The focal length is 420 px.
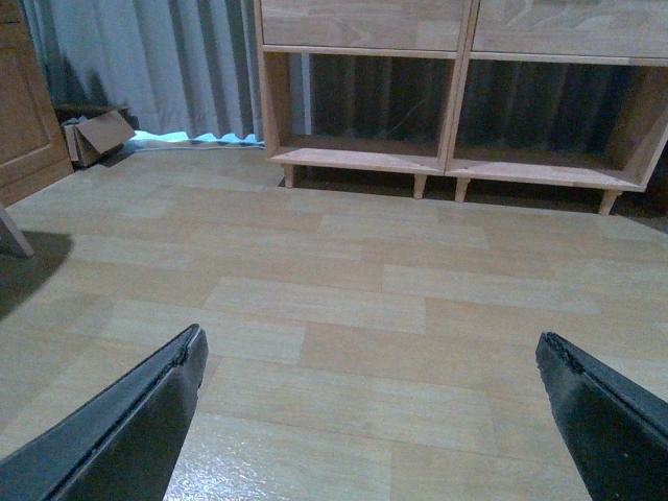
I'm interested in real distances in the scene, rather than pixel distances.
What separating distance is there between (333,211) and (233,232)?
0.33 meters

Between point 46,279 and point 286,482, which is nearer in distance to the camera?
point 286,482

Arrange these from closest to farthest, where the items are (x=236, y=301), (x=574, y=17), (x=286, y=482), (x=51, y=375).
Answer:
(x=286, y=482) < (x=51, y=375) < (x=236, y=301) < (x=574, y=17)

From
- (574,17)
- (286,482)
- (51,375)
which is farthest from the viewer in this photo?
(574,17)

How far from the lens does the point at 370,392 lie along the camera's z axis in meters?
0.73

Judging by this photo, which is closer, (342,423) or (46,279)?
(342,423)

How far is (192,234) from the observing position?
1.20 meters

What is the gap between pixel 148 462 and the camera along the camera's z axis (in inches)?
3.04

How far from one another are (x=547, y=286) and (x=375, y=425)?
1.954ft

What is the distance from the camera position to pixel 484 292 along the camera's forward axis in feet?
3.22

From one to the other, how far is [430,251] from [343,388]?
532 mm

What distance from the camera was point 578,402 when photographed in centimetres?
8.6

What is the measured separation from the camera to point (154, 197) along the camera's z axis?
141.7 cm

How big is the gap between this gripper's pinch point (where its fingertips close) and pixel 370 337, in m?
0.76

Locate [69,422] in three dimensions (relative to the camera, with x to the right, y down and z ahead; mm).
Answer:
(-43, 27, 67)

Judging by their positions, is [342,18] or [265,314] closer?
[265,314]

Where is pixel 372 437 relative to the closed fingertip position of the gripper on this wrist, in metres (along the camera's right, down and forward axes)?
(0.052, 0.267, 0.556)

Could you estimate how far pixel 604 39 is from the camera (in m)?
1.15

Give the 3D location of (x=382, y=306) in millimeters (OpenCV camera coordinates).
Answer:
(109, 113, 928)

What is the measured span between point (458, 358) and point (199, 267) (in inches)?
25.52

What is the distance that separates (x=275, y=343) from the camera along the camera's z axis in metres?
0.82

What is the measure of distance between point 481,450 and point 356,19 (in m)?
1.16

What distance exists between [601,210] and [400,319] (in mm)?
951

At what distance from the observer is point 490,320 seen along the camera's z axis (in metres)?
0.89

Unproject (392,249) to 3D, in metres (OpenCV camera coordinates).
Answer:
(0.162, -0.015, 1.140)

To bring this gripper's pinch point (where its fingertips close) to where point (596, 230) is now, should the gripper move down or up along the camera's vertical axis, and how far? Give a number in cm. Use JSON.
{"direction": "up", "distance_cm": 10.0}

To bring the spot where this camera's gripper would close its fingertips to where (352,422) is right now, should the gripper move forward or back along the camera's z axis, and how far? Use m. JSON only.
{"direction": "forward", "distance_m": 0.579}
